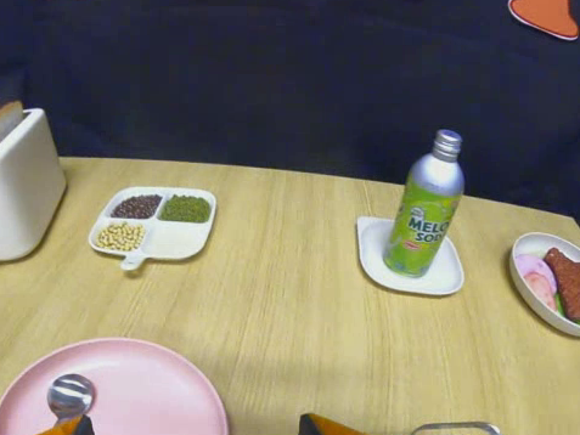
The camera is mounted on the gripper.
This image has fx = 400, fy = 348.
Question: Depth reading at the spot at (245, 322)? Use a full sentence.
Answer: The range from the camera to the spot at (245, 322) is 387 mm.

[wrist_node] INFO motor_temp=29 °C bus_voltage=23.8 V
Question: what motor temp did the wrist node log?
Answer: The wrist node logged a motor temperature of 29 °C.

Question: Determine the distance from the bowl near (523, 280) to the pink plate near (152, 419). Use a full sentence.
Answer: The segment joining the bowl near (523, 280) and the pink plate near (152, 419) has a length of 455 mm.

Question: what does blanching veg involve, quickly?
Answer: brief boil, then ice water

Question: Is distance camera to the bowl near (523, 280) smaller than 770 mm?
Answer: Yep.

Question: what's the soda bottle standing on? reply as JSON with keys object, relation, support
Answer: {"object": "soda bottle", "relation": "on", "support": "white dish"}

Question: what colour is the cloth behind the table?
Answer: dark navy, nearly black

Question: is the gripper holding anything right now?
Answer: No, it doesn't appear to be holding anything.

